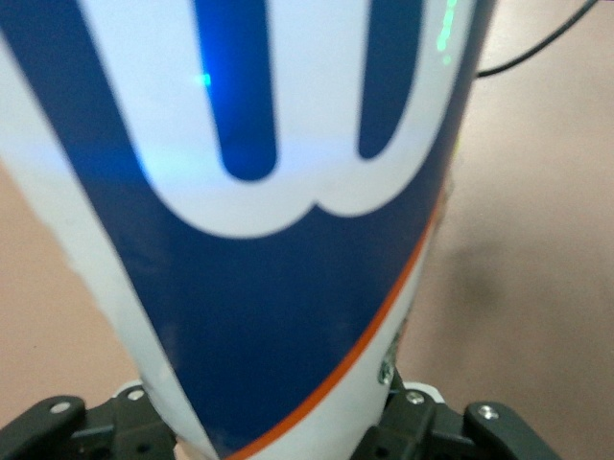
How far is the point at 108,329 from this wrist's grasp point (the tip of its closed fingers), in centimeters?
12.6

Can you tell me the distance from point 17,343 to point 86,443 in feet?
0.53

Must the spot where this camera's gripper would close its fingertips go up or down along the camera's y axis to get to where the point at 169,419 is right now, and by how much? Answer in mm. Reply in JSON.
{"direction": "up", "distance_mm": 18}

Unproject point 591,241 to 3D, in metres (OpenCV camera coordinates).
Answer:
(0.200, 0.006, 0.262)

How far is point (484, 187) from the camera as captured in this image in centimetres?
31.7

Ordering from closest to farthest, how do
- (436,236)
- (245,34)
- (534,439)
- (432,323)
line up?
1. (245,34)
2. (534,439)
3. (432,323)
4. (436,236)

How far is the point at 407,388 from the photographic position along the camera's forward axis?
0.12 metres

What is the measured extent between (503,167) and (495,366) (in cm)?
20.9

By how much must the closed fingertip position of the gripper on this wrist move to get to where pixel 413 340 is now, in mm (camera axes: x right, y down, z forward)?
(69, -2, 46)

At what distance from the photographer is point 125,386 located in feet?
0.38

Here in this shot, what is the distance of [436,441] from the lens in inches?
3.84

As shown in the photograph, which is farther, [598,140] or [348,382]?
[598,140]

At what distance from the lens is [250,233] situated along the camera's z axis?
0.05 metres

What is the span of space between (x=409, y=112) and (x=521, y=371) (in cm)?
19.2

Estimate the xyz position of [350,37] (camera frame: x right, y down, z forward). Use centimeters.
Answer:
(0.5, -2.4, 4.5)

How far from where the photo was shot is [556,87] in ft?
1.54

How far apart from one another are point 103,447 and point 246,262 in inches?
3.40

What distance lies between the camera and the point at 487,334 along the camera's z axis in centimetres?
21.0

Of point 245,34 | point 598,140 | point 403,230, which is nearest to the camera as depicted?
point 245,34

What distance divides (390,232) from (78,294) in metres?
0.25

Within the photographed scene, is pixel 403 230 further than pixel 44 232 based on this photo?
No

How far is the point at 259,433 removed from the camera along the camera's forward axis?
7.8cm

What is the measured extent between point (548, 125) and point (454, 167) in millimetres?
143

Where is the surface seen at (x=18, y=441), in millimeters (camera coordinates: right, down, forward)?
(-72, 51, 92)

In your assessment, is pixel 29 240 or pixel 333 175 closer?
pixel 333 175

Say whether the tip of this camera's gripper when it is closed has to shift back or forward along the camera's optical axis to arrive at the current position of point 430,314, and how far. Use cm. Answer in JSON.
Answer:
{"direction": "forward", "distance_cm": 5.8}

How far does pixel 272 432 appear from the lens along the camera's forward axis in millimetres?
78
